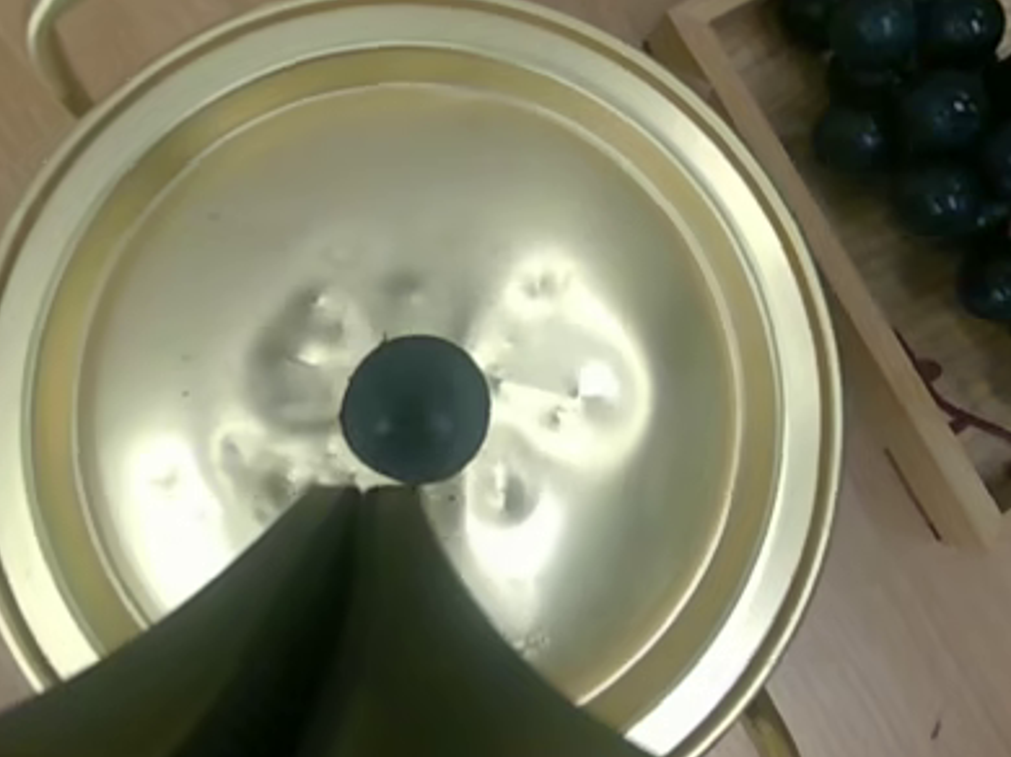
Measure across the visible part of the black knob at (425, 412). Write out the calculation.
Physical span ≈ 2.5 cm
Edge pixels: (353, 376), (483, 441)
Span in pixels = sqrt((483 - 353)^2 + (441 - 376)^2) = 145 px
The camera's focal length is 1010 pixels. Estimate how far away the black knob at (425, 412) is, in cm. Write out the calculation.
Distance from the camera = focal length * physical span / span in pixels = 1010 * 2.5 / 145 = 17.4 cm
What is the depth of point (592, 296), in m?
0.202
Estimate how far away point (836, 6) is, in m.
0.249
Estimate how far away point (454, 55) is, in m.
0.205
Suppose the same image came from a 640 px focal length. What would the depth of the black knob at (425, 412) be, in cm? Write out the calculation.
Distance from the camera = focal length * physical span / span in pixels = 640 * 2.5 / 145 = 11.0 cm
